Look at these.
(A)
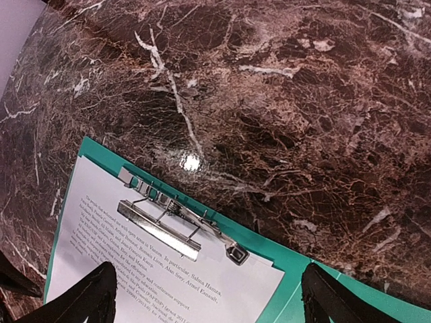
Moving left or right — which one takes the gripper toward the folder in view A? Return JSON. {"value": "right"}
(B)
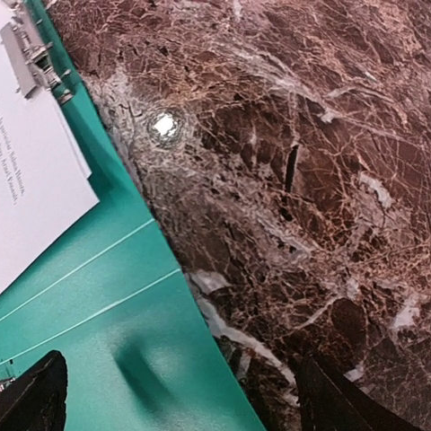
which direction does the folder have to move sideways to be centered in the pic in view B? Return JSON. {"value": "right"}
